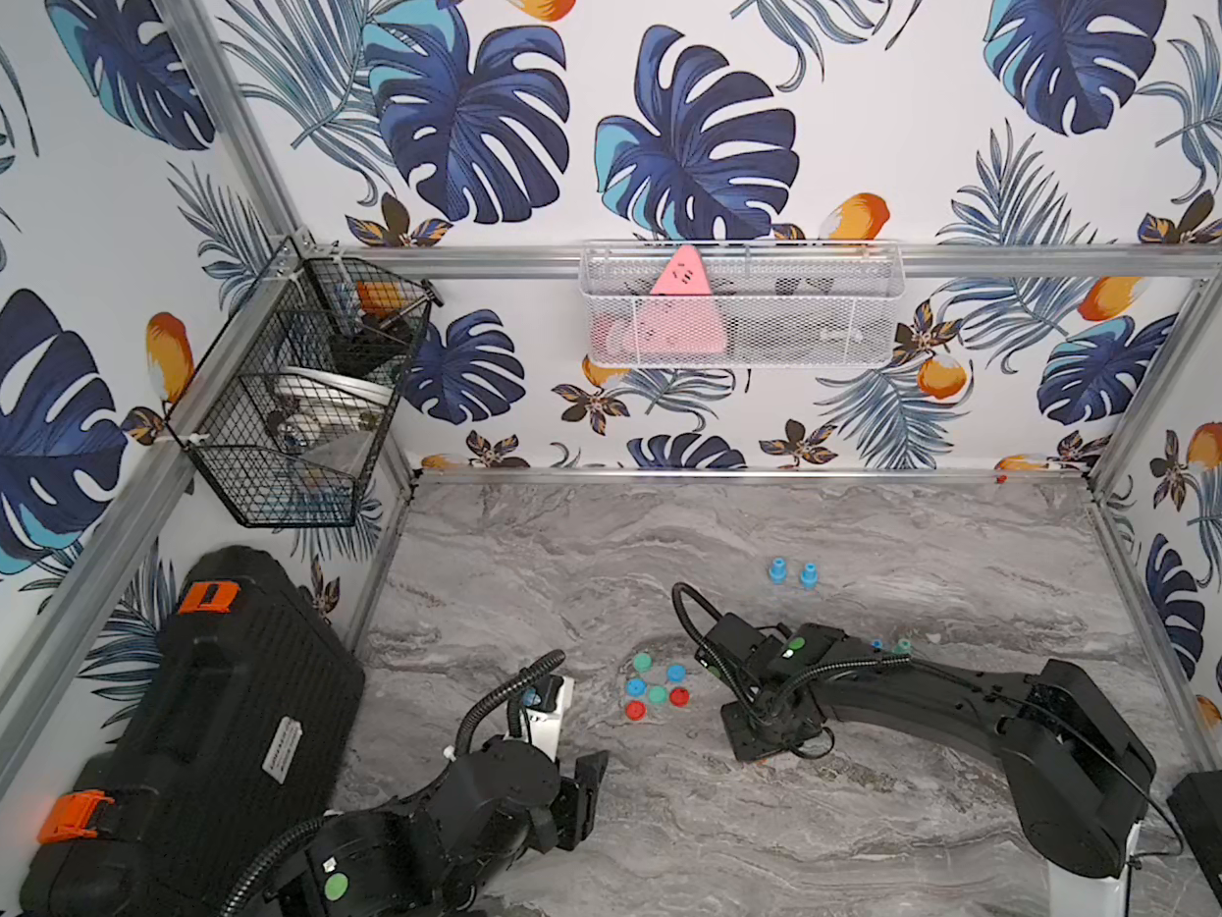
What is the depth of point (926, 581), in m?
1.111
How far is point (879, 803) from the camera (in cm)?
89.5
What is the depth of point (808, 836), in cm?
86.8
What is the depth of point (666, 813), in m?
0.887
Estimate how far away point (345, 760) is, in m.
0.931
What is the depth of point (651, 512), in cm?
119.6
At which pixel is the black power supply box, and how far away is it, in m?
(1221, 814), 0.819 m
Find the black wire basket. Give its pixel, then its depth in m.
(290, 423), 0.847 m
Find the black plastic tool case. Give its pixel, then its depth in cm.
(240, 739), 72.9 cm
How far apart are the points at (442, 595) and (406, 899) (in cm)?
68.0
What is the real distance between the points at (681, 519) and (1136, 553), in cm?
73.8
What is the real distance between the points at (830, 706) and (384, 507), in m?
0.914
